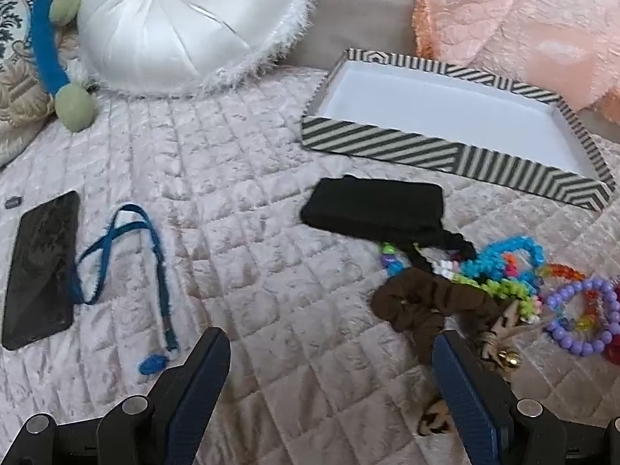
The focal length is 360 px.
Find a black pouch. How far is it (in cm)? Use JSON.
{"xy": [398, 213], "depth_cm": 24.4}
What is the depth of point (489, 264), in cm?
22.3
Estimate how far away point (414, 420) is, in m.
0.177
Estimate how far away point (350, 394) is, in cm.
18.7
